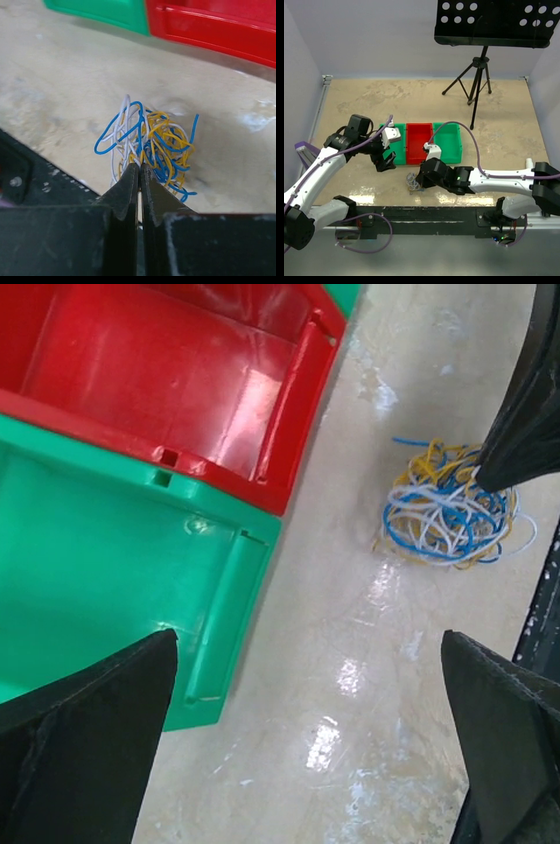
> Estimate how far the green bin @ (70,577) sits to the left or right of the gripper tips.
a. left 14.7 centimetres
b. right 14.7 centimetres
a
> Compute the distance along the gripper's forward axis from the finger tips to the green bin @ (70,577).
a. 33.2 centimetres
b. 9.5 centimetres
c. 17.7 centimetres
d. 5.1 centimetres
b
